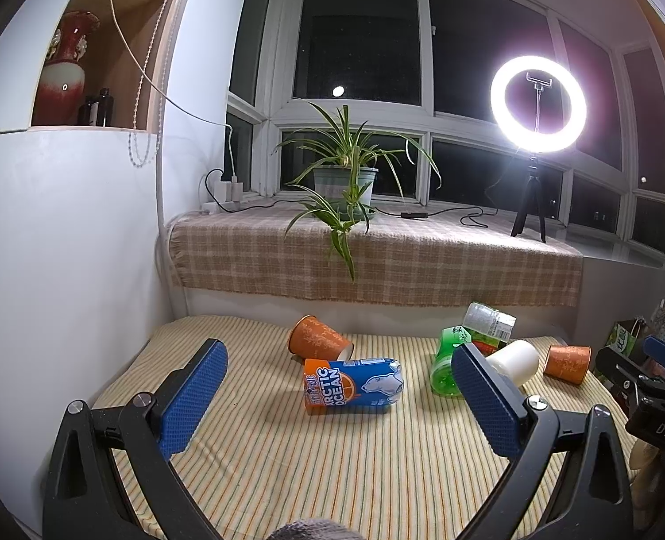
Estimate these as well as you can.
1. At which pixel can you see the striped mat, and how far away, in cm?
x=336, y=464, 24 centimetres
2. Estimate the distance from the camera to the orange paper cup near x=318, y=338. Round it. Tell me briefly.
Maybe 40 centimetres.
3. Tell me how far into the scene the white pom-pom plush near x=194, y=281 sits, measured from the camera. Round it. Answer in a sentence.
I can't answer that: there isn't a white pom-pom plush in the photo.
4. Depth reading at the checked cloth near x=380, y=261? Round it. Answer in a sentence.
The camera is 48 centimetres from the checked cloth near x=380, y=261.
